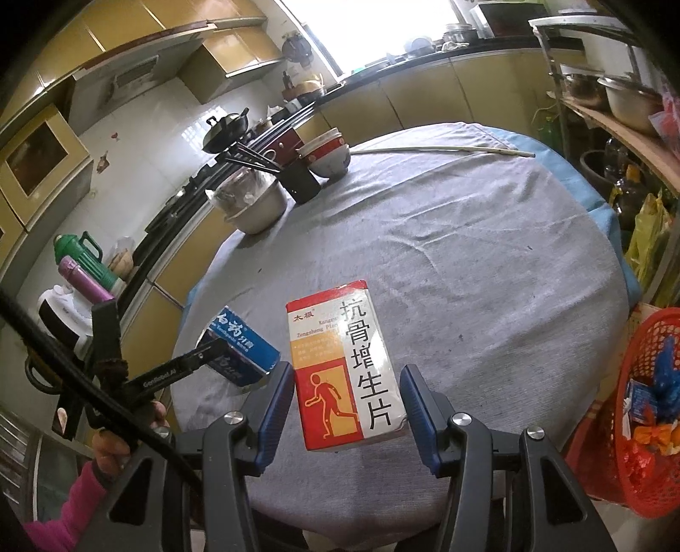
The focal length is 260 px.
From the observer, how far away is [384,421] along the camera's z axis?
9.6cm

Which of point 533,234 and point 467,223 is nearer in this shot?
point 533,234

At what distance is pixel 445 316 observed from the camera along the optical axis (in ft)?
0.790

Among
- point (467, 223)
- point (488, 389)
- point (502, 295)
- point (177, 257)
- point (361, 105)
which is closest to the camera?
point (488, 389)

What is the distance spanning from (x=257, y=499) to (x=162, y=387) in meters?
0.154

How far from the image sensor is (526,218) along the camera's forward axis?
0.249m

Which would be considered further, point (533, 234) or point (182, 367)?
point (533, 234)

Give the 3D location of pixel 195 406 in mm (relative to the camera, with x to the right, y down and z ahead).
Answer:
(-240, 172, 348)

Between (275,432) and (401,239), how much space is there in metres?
0.306

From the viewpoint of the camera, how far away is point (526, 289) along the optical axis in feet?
0.673

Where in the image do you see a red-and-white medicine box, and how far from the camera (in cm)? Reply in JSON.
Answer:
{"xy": [347, 374], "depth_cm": 11.3}

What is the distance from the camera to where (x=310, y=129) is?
49.37 inches

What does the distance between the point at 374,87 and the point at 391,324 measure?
1.504 metres

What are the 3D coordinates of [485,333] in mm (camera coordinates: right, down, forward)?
(125, 30, 207)

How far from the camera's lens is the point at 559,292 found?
0.180 meters

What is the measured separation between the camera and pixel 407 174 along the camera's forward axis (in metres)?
0.447

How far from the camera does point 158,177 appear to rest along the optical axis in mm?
1043

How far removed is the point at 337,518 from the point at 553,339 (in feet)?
0.774

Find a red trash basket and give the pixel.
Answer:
(650,480)
